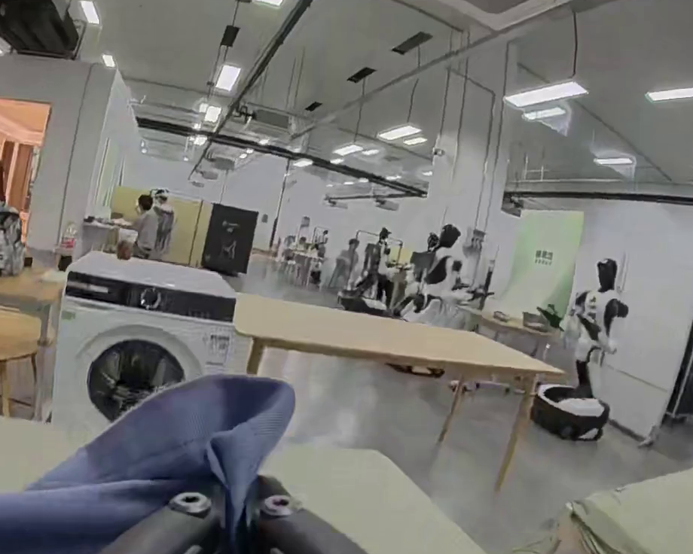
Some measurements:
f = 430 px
1. Let me know the depth of the surface at (349,43).
[a] 7.85 meters [b] 15.71 meters [c] 3.93 meters
a
2. Give me the range from the camera to the surface at (467,116).
[a] 13.54 meters [b] 6.69 meters [c] 27.42 meters
b
3. The surface at (490,488) vs the surface at (100,268): how much deeper into the scene is the first?
[a] 0.70 meters [b] 2.05 meters [c] 1.00 meters [d] 1.43 meters
c
